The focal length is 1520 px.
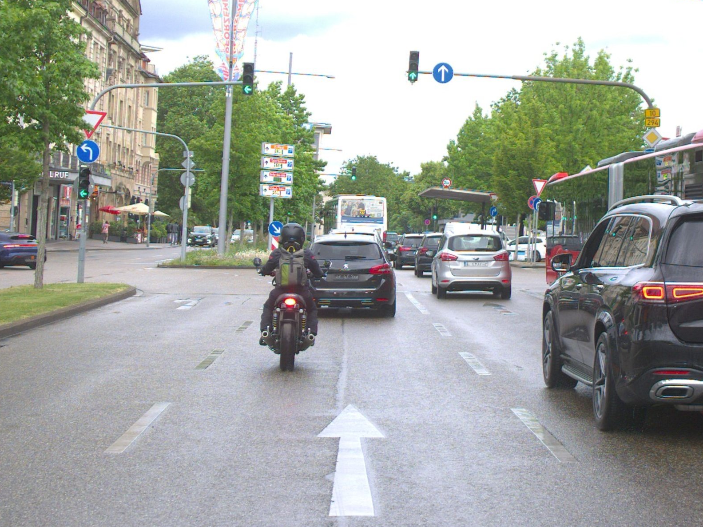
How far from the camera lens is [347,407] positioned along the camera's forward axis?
13437 mm

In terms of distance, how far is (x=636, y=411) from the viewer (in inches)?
434

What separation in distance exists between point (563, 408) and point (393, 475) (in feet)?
12.9

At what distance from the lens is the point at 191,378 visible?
51.0 feet

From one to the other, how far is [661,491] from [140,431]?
166 inches

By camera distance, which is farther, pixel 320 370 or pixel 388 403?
pixel 320 370

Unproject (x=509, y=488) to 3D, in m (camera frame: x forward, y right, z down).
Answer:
(9.31, 0.96, 1.37)

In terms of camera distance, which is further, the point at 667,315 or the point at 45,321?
the point at 45,321

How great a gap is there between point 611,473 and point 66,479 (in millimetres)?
3524

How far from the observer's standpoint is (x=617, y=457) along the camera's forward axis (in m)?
10.8

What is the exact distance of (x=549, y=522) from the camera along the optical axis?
8.21m

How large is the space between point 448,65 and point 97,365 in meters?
25.9

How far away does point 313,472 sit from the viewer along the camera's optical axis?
988 centimetres

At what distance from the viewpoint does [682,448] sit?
35.6 feet

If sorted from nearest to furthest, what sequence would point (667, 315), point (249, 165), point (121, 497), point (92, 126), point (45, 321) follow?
1. point (121, 497)
2. point (667, 315)
3. point (45, 321)
4. point (92, 126)
5. point (249, 165)

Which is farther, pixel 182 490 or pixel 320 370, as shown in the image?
pixel 320 370

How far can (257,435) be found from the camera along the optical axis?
37.9 feet

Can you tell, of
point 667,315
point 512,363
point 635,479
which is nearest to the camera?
point 635,479

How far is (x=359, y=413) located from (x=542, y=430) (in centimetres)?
173

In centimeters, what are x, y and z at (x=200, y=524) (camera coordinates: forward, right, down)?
(801, -79, 136)

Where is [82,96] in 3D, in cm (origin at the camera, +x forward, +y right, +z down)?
(3278, -581, -358)

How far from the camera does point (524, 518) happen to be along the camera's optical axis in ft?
27.7

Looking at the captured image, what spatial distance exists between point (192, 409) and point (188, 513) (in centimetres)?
457
